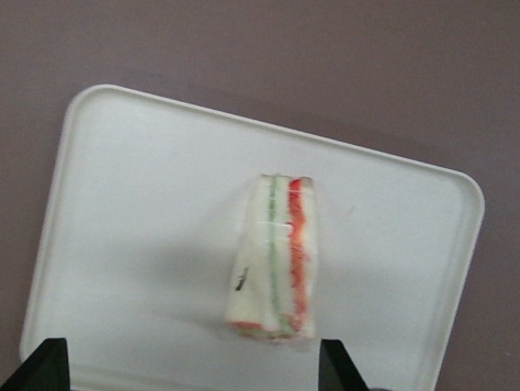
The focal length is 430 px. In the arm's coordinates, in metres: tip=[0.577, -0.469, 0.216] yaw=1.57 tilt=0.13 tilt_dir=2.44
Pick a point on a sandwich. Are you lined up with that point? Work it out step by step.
Sandwich: pixel (275, 258)
Where the gripper would land: (193, 252)
Error right in the picture ~ 0.069 m
Error up in the picture ~ -0.003 m
Picture right, in the arm's axes = (cos(yaw), sin(yaw)) = (cos(1.57), sin(1.57)) = (0.001, 1.000)
Picture up, in the arm's axes = (-sin(yaw), cos(yaw)) = (-1.000, 0.001)
Move = error right * picture right + error up * picture up = 0.069 * (0.001, 1.000) + (-0.003) * (-1.000, 0.001) = (0.003, 0.069) m
Target = tip + move = (0.577, -0.469) + (0.003, 0.069) = (0.580, -0.400) m
Length of the move = sqrt(0.003**2 + 0.069**2) = 0.069 m
Lined up (within 0.02 m)? 0.069 >= 0.02, so no
